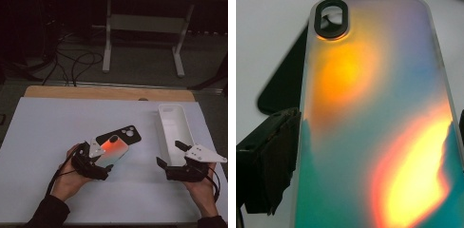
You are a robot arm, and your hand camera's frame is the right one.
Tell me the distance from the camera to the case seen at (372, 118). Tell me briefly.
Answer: Estimated at 8.7 cm.
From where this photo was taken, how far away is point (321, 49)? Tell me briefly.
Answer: I'd estimate 10.1 cm.
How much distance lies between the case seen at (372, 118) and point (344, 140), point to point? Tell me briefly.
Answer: Straight line: 1.5 cm.
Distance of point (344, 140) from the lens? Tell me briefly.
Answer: The camera is 8.5 cm from point (344, 140).
